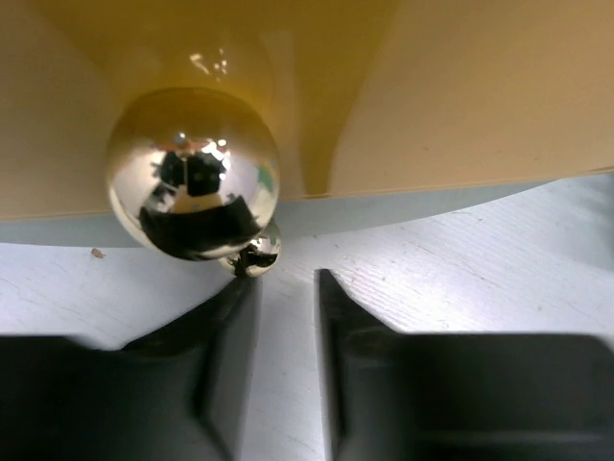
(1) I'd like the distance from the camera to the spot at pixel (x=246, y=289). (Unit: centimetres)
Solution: 11.8 cm.
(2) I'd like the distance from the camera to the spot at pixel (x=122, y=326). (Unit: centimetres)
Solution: 17.7 cm.
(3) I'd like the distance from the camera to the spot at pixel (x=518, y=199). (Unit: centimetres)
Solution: 20.0 cm.
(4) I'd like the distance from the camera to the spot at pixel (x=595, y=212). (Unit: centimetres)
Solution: 20.0 cm.
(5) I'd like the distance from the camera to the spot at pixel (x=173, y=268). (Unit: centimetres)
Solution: 18.3 cm.
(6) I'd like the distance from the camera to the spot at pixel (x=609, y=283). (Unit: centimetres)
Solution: 19.2 cm.
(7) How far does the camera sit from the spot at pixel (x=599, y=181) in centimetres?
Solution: 20.4 cm.
